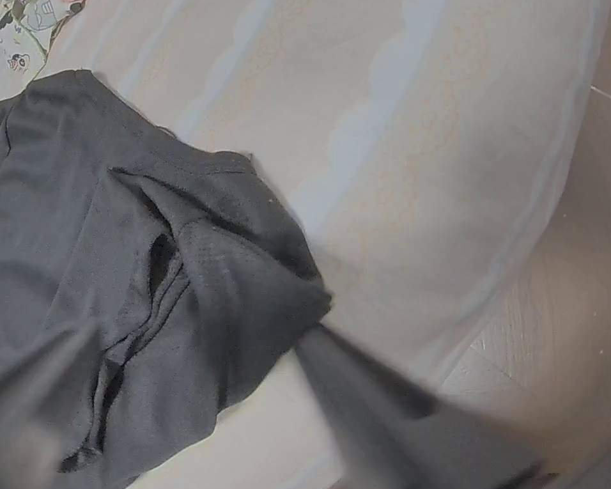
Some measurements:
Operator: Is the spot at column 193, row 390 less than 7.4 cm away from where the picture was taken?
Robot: No.
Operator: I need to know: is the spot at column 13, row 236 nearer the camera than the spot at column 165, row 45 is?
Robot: No.
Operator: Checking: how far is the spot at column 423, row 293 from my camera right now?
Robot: 10.9 cm.
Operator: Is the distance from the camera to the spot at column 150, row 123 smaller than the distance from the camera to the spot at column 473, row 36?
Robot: No.
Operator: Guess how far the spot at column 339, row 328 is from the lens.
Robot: 11.6 cm.
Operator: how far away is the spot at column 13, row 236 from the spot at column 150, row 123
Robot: 16.9 cm.
